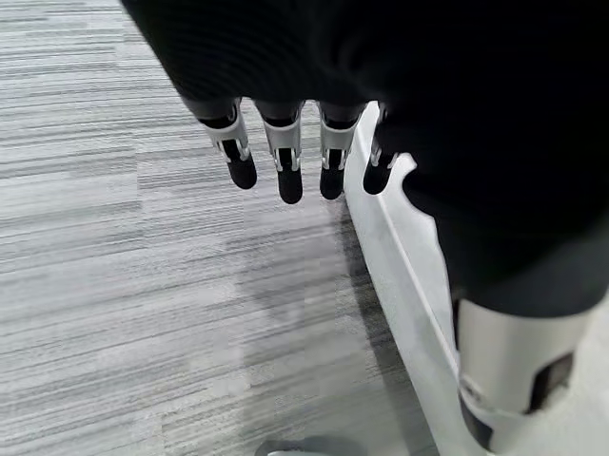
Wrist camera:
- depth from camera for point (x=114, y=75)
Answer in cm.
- Maybe 63.6 cm.
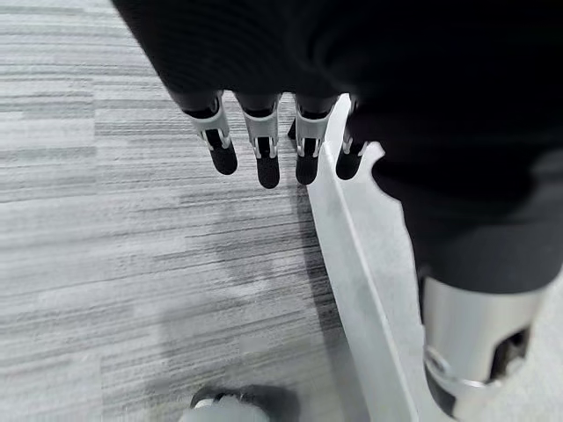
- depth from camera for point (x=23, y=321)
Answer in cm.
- Maybe 39.0 cm.
